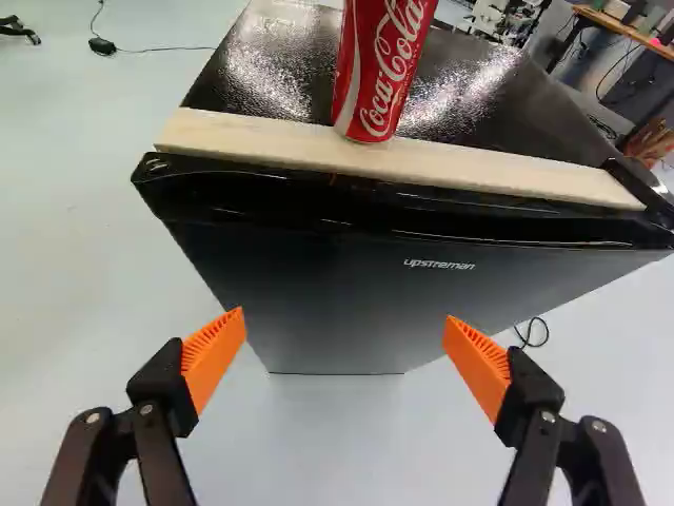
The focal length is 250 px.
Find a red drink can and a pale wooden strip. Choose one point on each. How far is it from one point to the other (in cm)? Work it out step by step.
Red drink can: at (383, 69), depth ≈ 16.9 cm
Pale wooden strip: at (390, 160), depth ≈ 21.1 cm
Difference in the image plane ≈ 4.7 cm
Depth difference = 21.1 - 16.9 = 4.2 cm
Total distance = sqrt(difference in the image plane^2 + depth difference^2) = sqrt(4.7^2 + 4.2^2) = 6.3 cm
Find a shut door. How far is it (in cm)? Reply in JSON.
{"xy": [349, 290], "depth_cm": 29.1}
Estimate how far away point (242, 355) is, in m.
0.827
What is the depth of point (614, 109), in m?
2.305
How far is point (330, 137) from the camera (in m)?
0.217
